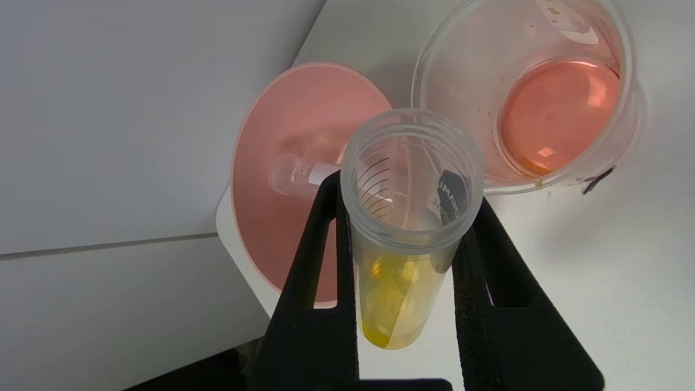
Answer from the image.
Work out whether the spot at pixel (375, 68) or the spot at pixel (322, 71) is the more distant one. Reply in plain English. From the camera's viewpoint, the farther of the spot at pixel (375, 68) and the spot at pixel (322, 71) is the spot at pixel (375, 68).
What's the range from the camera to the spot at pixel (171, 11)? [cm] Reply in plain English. The photo places the spot at pixel (171, 11) at a depth of 27.2 cm.
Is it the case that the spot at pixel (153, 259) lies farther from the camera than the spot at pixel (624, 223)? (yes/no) yes
